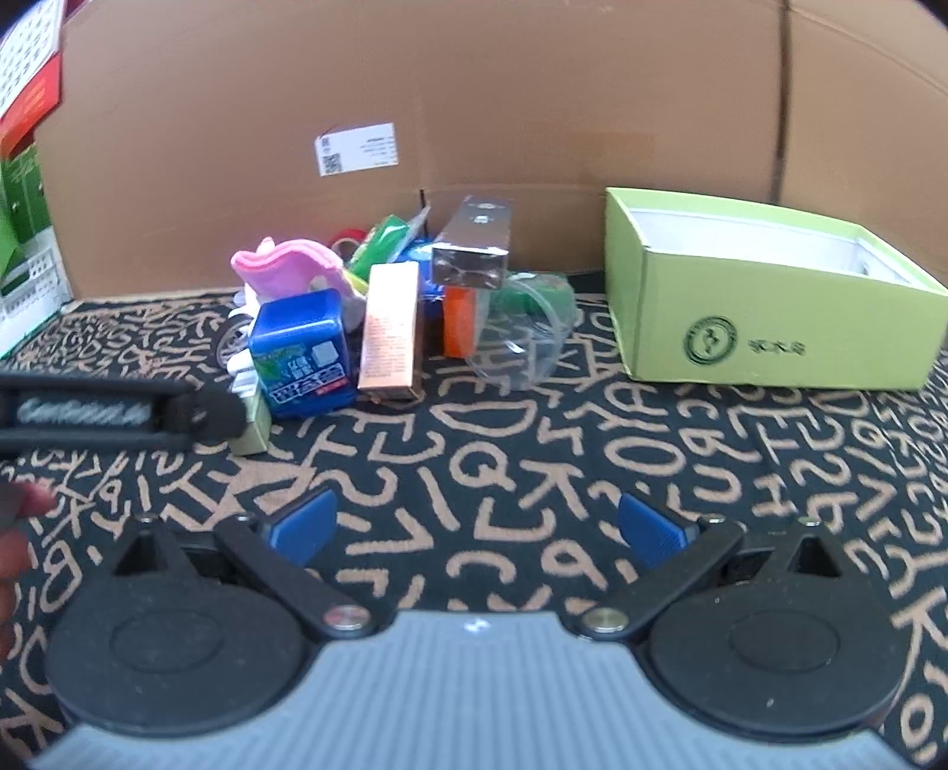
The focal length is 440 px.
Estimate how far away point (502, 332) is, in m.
0.28
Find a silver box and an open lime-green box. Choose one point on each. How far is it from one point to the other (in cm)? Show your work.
Silver box: pixel (474, 248), depth ≈ 22.1 cm
Open lime-green box: pixel (769, 314), depth ≈ 21.8 cm
Difference in the image plane ≈ 17.6 cm
Depth difference = 22.1 - 21.8 = 0.3 cm
Straight-line distance = √(difference in the image plane² + depth difference²) = √(17.6² + 0.3²) = 17.6 cm
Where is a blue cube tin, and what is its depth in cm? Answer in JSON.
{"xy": [300, 352], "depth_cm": 23.2}
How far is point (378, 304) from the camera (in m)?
0.27
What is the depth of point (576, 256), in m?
0.38
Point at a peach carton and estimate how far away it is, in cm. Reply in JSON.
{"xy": [388, 332], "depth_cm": 25.8}
